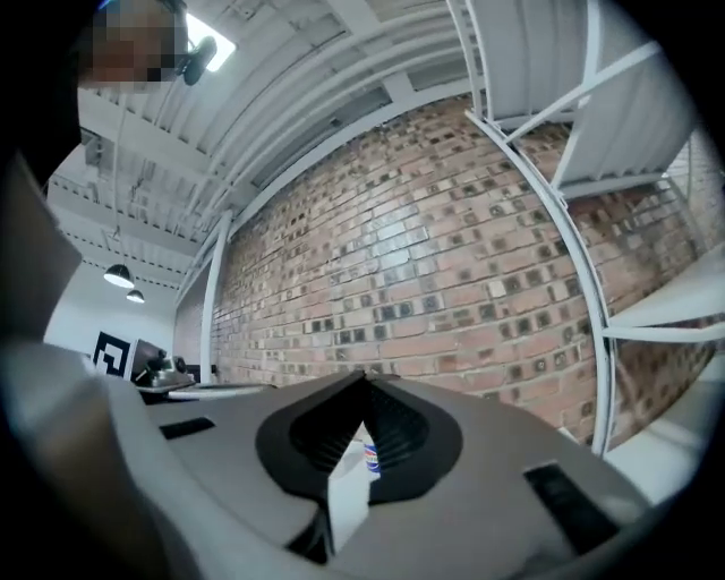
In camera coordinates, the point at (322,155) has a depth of 106.9 cm.
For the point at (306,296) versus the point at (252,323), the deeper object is the point at (252,323).
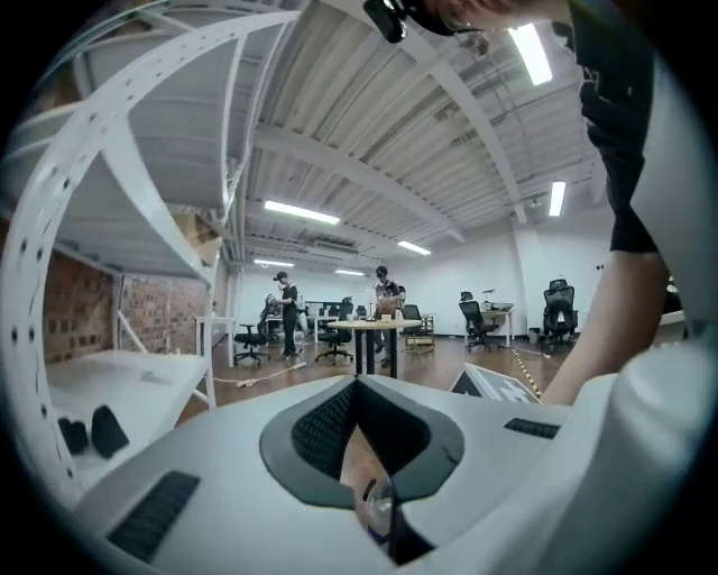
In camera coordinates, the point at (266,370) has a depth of 222.0 cm.
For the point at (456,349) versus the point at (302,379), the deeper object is the point at (456,349).
